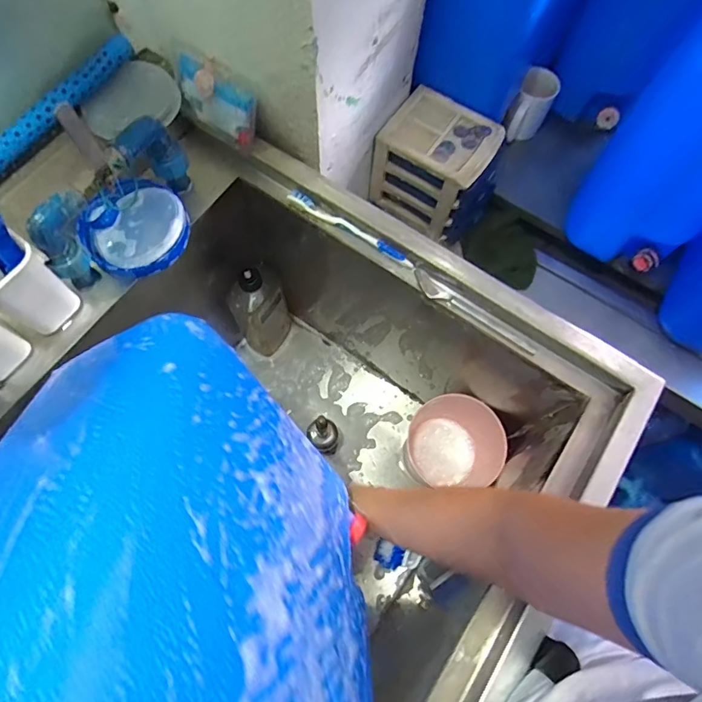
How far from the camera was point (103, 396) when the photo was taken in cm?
29.3

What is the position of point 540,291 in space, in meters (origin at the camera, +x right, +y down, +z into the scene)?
(0.349, -0.108, 0.855)

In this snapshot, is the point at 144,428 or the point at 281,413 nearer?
the point at 144,428

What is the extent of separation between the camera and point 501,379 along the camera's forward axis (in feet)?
2.112

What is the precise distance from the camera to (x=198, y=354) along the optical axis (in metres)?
0.346

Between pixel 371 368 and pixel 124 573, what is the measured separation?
0.751 m

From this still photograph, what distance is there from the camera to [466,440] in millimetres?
827

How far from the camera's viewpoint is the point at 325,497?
0.426 metres

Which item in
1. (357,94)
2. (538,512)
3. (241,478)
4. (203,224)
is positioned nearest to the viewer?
(241,478)

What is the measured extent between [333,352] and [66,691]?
798mm

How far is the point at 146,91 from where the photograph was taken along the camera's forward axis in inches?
22.28

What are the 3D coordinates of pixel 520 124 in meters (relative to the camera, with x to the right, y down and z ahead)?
(0.328, -0.438, 0.898)

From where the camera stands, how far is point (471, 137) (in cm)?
73.9

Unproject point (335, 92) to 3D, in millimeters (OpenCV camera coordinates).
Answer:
(-18, -303, 544)

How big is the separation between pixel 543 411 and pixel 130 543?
1.787 ft

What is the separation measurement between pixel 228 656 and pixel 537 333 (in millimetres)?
436

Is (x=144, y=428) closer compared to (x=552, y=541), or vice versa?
(x=144, y=428)

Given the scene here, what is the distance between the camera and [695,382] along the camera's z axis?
821 millimetres

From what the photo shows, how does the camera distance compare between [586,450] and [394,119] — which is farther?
[394,119]

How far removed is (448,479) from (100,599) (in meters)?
0.686

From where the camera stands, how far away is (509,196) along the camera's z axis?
1118 mm

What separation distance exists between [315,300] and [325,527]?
657 mm

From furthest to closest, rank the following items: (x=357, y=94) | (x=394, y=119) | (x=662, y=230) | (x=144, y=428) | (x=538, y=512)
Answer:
(x=662, y=230)
(x=394, y=119)
(x=357, y=94)
(x=538, y=512)
(x=144, y=428)
